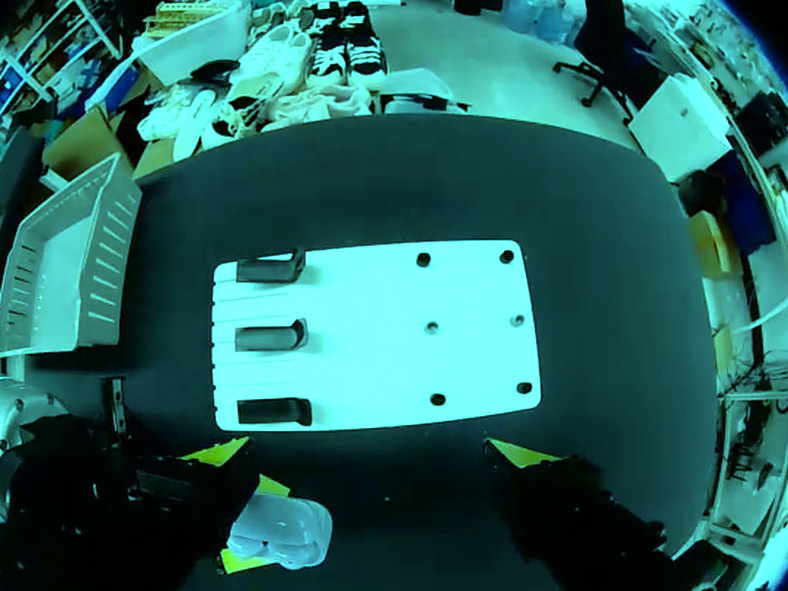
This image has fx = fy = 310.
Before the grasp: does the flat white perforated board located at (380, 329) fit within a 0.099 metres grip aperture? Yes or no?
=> No
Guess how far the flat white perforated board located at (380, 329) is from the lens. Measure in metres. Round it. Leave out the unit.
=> 0.26
